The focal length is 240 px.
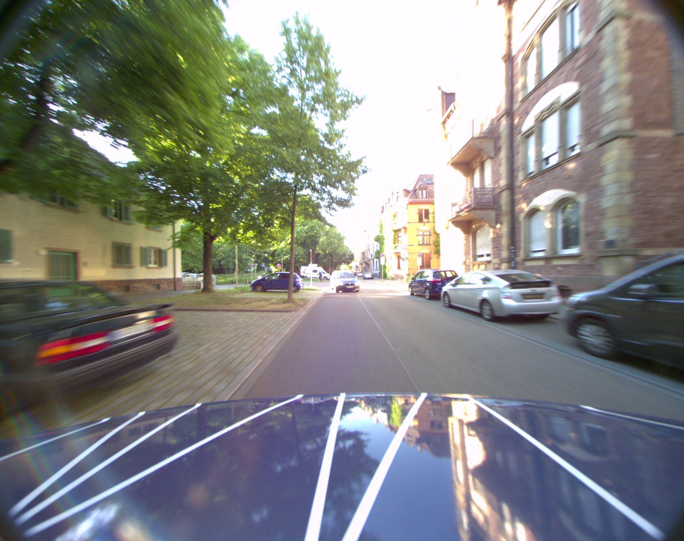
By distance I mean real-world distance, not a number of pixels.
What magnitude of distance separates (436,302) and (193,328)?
1048 centimetres

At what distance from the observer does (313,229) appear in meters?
48.5

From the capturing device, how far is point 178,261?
19.9 m

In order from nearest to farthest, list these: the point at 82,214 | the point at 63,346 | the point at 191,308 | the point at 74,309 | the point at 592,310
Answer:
the point at 63,346 → the point at 74,309 → the point at 592,310 → the point at 191,308 → the point at 82,214

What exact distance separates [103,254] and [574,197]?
2226cm

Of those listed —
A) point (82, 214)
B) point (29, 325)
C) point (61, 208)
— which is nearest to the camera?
point (29, 325)

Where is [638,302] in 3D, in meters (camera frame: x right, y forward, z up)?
(4.20, 3.41, -0.41)

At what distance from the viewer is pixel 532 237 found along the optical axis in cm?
1031

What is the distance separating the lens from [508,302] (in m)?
6.46

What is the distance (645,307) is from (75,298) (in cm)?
773

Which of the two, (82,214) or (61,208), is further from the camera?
(82,214)

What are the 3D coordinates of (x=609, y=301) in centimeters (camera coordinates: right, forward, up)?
(423, 381, -45)

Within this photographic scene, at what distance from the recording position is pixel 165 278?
1831 centimetres

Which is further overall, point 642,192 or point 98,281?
point 98,281

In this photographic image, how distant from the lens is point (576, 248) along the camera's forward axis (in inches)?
345

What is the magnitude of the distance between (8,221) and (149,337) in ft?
43.0

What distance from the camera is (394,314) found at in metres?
9.14

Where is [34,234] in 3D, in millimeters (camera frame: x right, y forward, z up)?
(-13590, 10582, 1691)

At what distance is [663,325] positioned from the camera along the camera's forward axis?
125 inches

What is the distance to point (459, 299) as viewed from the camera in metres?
8.47

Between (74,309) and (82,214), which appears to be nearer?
(74,309)

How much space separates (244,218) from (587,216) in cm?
1233

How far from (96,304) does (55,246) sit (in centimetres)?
1286
